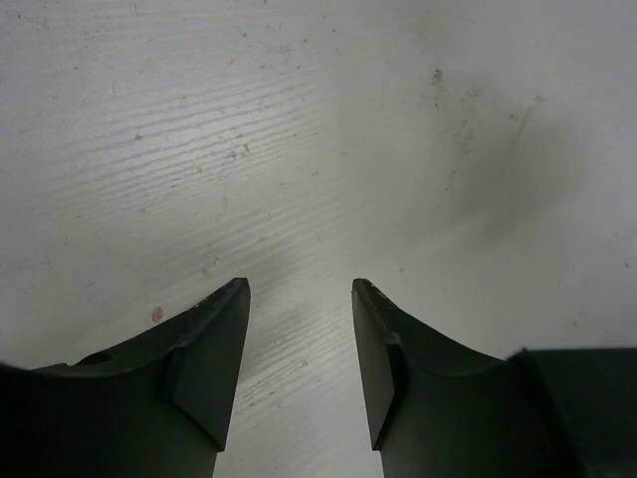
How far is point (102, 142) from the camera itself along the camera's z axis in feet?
0.475

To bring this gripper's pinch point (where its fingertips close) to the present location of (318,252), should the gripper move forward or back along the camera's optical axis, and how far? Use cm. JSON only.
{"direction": "forward", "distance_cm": 3.7}

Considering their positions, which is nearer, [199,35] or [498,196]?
[199,35]

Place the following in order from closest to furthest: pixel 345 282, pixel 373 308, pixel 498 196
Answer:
pixel 373 308 < pixel 345 282 < pixel 498 196

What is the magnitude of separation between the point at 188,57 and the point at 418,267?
0.153 meters

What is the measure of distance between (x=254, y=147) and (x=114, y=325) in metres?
0.092

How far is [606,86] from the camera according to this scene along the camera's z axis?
31.8cm

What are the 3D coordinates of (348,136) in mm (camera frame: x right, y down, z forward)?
(19, -55, 197)

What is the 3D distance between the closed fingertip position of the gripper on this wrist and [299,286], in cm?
3.1

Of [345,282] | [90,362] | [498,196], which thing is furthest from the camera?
[498,196]

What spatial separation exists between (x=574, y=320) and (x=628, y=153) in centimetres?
16.2

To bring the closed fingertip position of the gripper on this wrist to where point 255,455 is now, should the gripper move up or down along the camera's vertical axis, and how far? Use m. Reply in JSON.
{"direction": "down", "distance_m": 0.075}

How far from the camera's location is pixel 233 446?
0.164 m

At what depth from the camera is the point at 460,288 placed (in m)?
0.230

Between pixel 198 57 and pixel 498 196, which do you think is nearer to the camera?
pixel 198 57

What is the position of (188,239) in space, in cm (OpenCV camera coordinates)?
(-5.0, -0.2, 15.8)

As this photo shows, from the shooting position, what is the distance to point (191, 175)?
0.524 feet

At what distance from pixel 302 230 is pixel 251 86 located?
0.069m

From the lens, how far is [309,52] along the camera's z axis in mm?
188

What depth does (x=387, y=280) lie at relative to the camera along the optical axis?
0.672 feet

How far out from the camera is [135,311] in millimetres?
148

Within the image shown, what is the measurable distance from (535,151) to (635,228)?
14.7cm

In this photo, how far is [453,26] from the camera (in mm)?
235

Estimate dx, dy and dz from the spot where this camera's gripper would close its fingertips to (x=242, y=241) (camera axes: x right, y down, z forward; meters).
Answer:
(-0.025, -0.018, 0.019)

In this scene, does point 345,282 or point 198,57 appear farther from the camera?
point 345,282

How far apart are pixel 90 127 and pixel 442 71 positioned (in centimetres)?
19.2

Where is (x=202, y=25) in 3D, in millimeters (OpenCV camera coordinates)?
(-46, -93, 164)
